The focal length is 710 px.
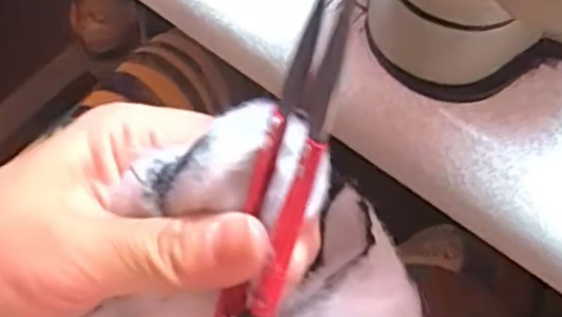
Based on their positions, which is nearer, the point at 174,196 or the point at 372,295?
the point at 174,196

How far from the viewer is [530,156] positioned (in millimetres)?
286

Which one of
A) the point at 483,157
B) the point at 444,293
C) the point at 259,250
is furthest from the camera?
the point at 444,293

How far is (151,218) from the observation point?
0.180 metres

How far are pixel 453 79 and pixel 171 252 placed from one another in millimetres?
165

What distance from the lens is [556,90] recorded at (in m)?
0.300

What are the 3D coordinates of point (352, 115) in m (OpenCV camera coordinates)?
(0.032, -0.019, 0.311)

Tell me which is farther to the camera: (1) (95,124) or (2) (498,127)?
(2) (498,127)

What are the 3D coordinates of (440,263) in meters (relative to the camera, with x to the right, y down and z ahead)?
(0.101, 0.067, 0.448)

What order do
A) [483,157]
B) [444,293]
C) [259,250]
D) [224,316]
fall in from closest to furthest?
[259,250] < [224,316] < [483,157] < [444,293]

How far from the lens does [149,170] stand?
0.181 m

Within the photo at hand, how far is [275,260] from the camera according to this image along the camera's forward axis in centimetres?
17.0

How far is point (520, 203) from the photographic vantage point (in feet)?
0.934

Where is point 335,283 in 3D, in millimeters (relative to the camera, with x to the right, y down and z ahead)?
(16, 38, 212)

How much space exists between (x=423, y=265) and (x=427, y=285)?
0.017 metres

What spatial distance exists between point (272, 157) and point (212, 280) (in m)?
0.034

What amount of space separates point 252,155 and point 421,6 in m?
0.120

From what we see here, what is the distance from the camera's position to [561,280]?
29.1cm

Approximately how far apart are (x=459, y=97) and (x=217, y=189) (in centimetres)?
15.3

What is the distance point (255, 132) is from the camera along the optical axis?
173 millimetres

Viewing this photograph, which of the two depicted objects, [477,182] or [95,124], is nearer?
[95,124]

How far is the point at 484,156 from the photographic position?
0.288m

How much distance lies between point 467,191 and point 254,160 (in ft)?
0.485
